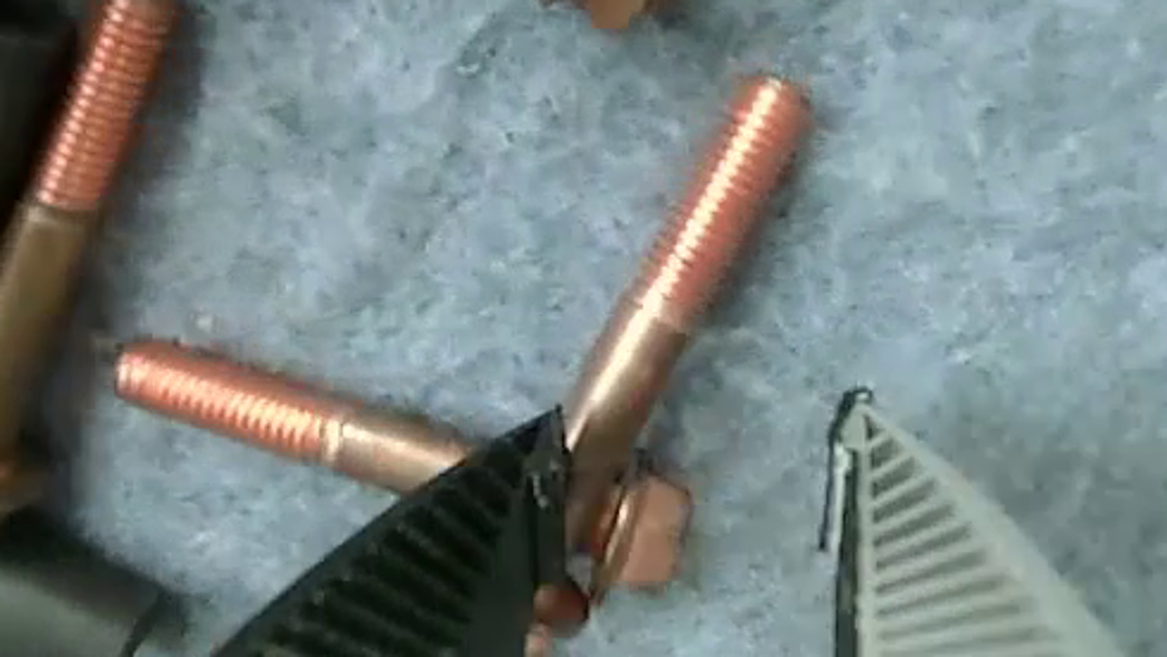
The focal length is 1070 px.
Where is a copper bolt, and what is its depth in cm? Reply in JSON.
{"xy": [653, 322], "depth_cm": 12.4}
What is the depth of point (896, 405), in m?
0.140
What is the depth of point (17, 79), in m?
0.117
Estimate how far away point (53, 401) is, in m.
0.146
